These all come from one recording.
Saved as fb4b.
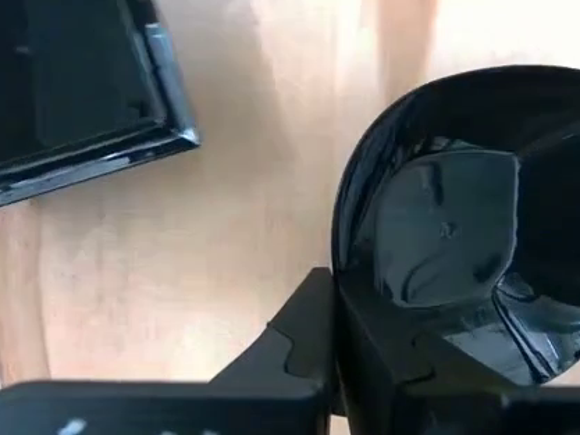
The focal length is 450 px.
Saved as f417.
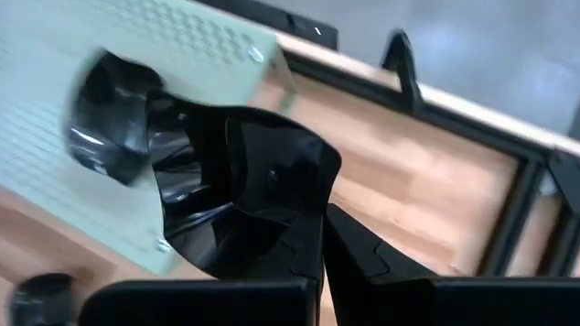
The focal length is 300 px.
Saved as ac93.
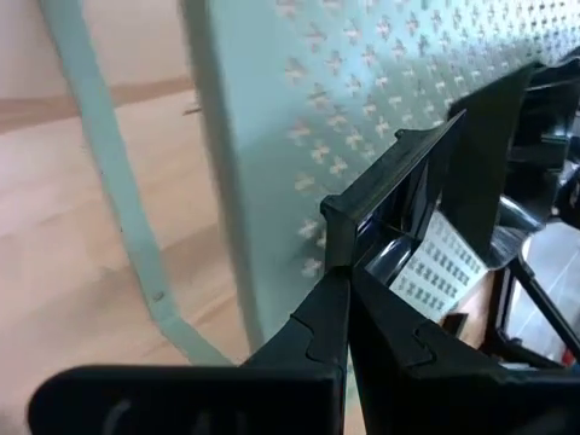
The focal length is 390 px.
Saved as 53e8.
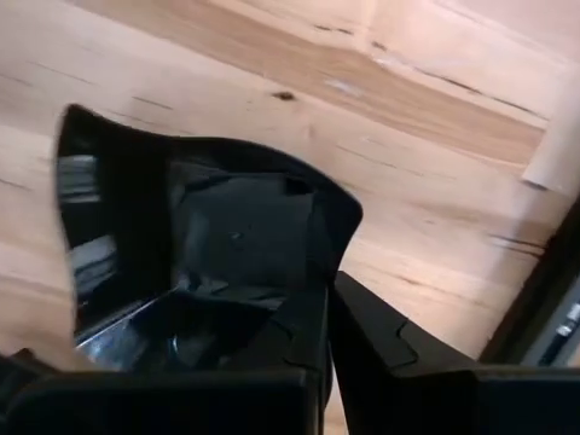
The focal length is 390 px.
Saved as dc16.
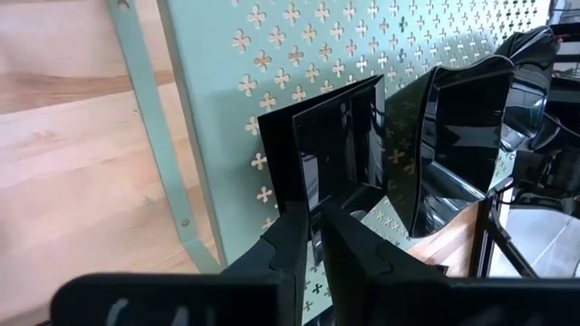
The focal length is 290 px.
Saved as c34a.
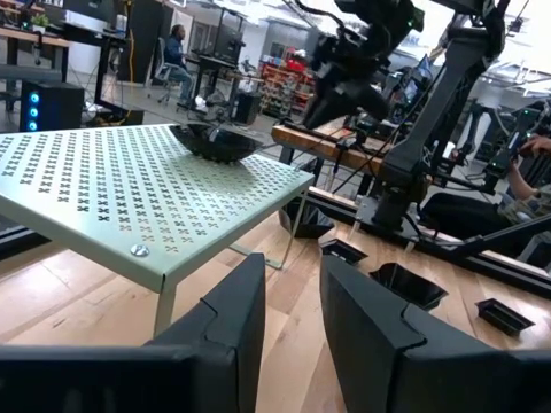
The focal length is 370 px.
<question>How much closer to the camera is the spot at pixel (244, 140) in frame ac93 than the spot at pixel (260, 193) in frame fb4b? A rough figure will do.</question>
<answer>23 millimetres.</answer>
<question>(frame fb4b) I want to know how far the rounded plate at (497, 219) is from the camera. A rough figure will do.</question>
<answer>108 millimetres.</answer>
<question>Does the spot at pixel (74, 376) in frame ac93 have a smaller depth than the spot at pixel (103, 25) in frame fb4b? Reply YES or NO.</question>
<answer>YES.</answer>
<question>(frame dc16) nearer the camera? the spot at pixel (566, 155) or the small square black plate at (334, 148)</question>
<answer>The small square black plate at (334, 148).</answer>
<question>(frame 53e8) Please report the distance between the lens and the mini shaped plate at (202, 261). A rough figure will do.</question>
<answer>143 millimetres.</answer>
